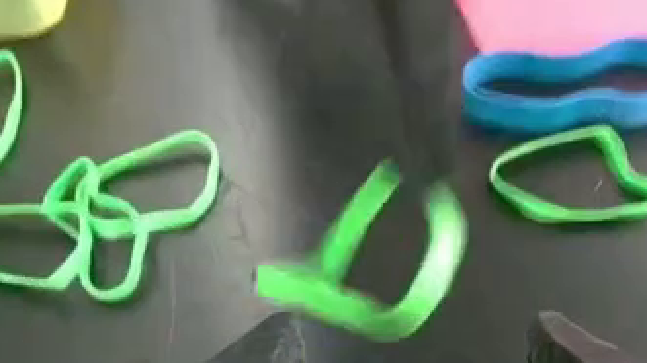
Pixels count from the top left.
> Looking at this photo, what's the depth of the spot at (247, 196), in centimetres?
27.1 centimetres
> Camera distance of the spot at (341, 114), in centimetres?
30.1 centimetres
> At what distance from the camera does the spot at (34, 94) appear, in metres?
0.332 metres
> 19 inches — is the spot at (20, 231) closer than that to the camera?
yes
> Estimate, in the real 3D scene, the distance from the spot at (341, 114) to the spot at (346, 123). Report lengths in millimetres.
7 millimetres
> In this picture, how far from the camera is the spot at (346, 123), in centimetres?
29.7 centimetres
